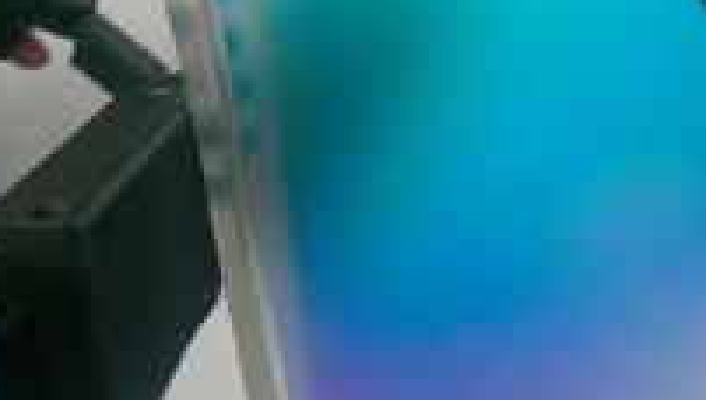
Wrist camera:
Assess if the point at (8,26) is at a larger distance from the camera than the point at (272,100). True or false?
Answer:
true
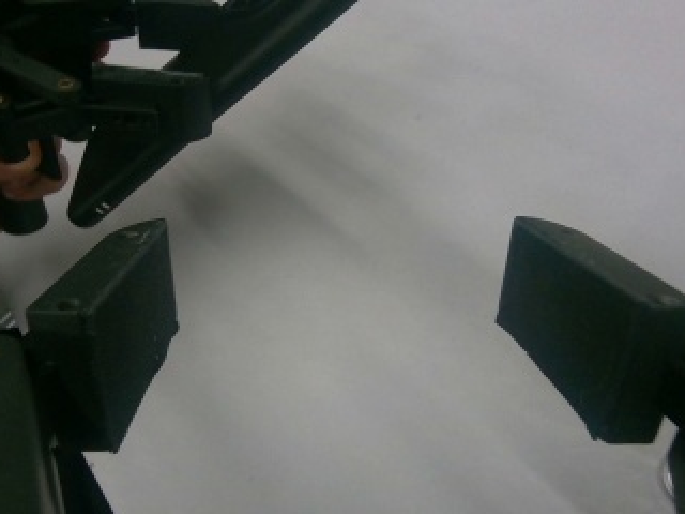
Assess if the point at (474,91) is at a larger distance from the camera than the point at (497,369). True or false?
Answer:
true
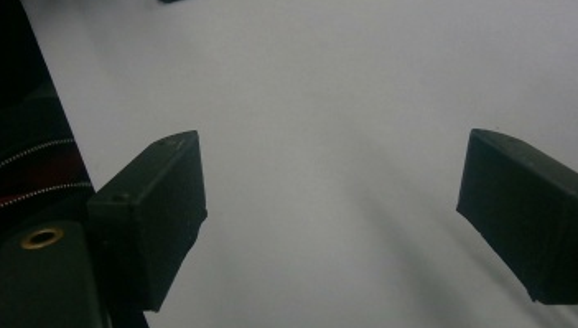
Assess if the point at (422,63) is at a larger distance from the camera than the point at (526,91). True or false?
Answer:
true
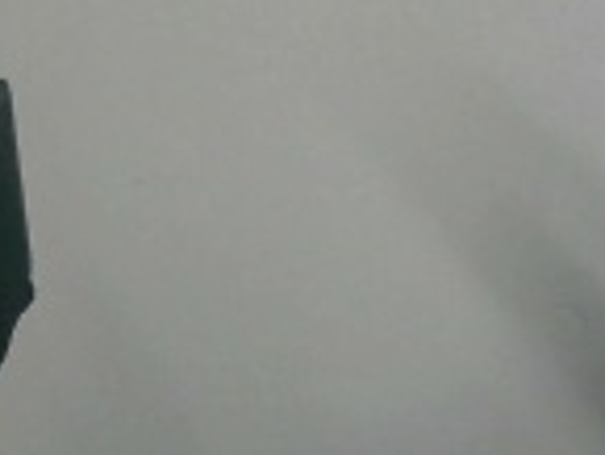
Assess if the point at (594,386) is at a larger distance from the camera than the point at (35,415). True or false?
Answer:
false
